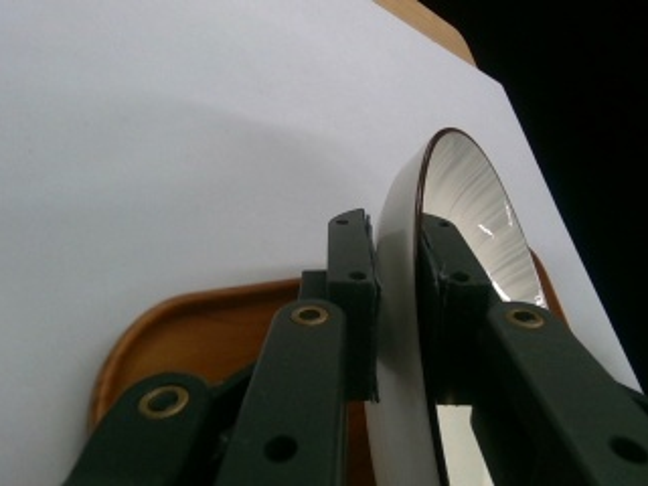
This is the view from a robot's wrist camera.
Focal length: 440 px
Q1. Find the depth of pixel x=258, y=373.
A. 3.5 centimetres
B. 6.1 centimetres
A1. B

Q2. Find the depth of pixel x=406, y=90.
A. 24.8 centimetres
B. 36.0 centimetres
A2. B

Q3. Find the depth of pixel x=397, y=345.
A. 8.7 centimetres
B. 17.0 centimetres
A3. A

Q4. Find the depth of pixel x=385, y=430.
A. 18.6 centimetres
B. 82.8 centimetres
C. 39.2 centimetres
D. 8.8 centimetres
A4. D

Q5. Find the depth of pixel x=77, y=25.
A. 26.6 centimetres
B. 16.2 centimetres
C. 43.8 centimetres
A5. B

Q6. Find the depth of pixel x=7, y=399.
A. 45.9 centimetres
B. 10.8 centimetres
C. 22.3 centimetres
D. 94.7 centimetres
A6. B

